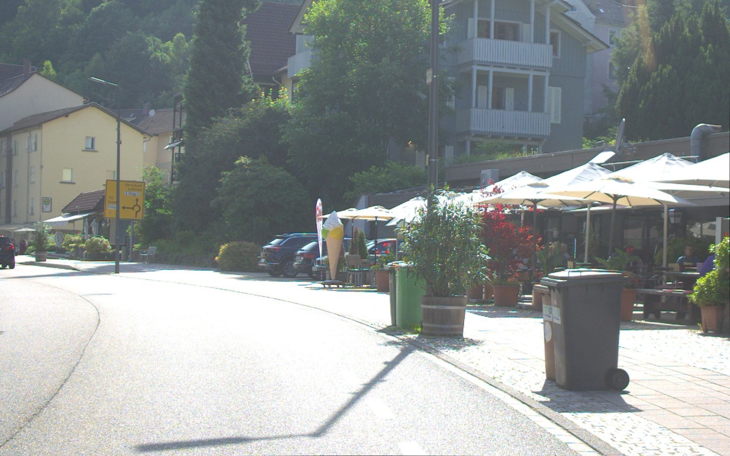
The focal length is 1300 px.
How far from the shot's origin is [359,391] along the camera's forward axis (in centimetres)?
1154

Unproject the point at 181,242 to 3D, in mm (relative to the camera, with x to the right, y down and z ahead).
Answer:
(-9480, 985, 68412)

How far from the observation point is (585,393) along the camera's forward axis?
1129 centimetres

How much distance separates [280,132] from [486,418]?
170 ft

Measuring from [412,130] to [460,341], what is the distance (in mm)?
40613

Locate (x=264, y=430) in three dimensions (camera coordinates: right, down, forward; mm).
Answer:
(-712, 1485, 9400)

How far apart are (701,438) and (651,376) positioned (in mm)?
3733

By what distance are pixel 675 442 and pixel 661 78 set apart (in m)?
50.4

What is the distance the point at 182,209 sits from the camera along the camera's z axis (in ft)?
225

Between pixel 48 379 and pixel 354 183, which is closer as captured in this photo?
pixel 48 379

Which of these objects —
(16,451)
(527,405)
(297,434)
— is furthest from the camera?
(527,405)

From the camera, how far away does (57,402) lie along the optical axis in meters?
10.7

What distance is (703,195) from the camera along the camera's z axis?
26.7 meters

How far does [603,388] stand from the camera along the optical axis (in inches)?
445

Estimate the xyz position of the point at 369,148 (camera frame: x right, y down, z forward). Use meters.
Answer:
(0.31, -3.20, 56.22)

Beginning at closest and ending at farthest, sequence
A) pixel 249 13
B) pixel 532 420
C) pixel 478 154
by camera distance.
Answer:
pixel 532 420 < pixel 478 154 < pixel 249 13

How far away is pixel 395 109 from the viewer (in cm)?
5560

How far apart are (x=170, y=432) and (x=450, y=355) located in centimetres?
598

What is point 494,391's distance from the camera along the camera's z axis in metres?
11.5

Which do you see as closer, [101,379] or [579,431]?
[579,431]

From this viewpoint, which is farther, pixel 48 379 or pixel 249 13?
pixel 249 13

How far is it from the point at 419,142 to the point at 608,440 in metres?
48.7

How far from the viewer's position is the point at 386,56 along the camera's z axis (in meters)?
58.4
